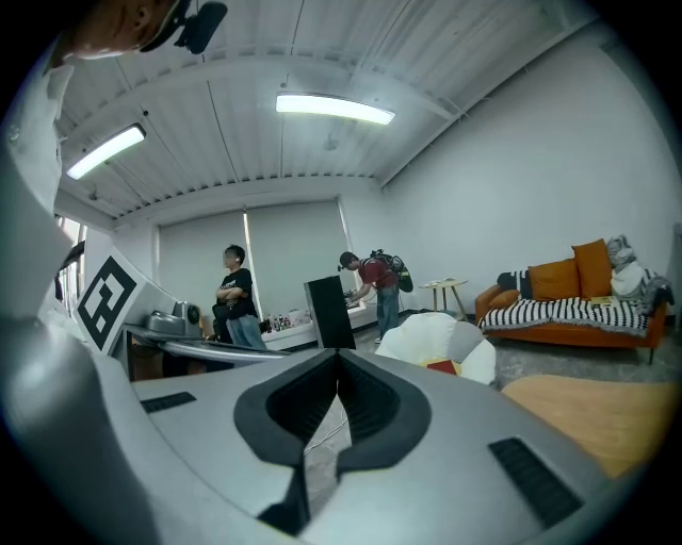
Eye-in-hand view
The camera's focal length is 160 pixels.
quick q: the spot at (253, 253) farther from cam than the spot at (253, 151)?
[A] Yes
[B] No
A
What's the depth of the spot at (434, 180) in this frame?
[A] 1.1m
[B] 2.1m
B
Roughly how far is the spot at (307, 197) from the spot at (239, 232) in the actual scene?
[A] 1.3m
[B] 5.8m
[C] 2.8m
A
At what distance from the camera does the spot at (239, 232) appear?
[A] 2.4m
[B] 0.6m
[C] 1.2m
A
